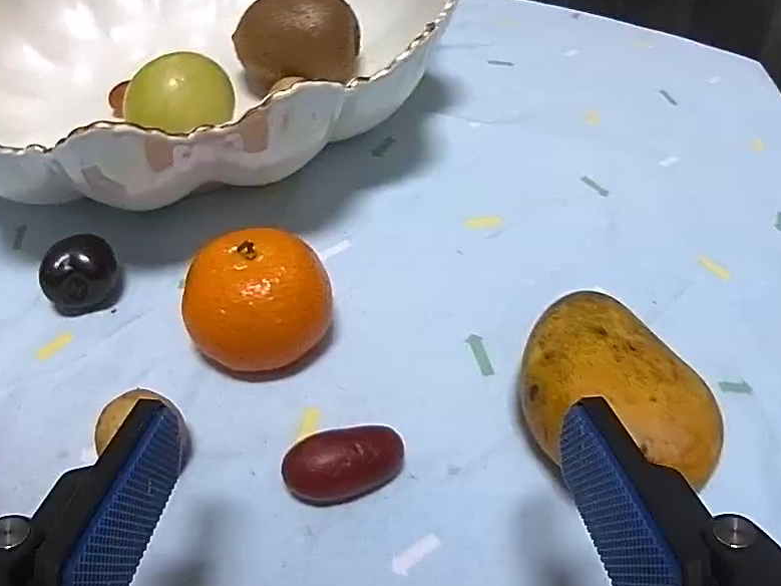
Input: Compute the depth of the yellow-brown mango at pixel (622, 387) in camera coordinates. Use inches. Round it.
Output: 6
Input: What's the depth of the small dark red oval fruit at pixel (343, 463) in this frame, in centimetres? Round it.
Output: 15
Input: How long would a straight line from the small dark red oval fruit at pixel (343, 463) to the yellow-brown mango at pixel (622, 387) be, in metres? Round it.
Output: 0.07
